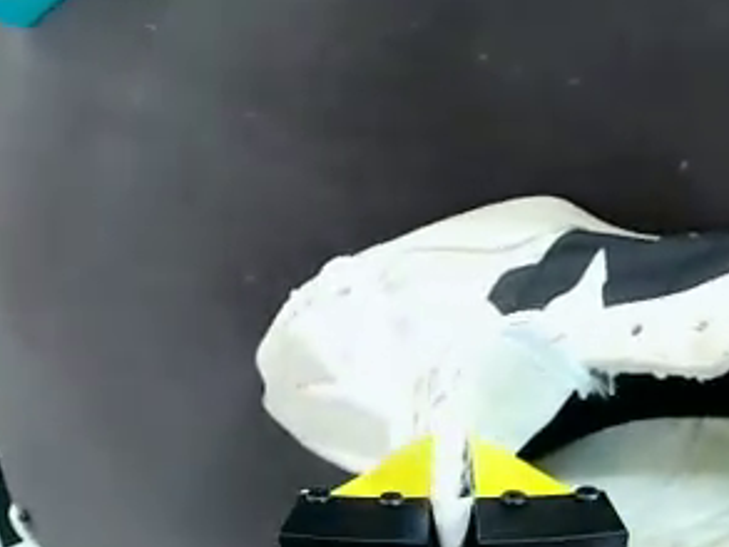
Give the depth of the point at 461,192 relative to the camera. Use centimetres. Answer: Roughly 22.4 centimetres.
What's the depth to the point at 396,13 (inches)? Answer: That's 9.1 inches.
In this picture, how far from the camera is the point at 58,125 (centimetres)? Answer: It's 40.4 centimetres away.
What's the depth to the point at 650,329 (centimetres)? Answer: About 9.9 centimetres from the camera.
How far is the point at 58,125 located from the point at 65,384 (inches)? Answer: It's about 9.1 inches.
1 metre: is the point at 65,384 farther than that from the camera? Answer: No.
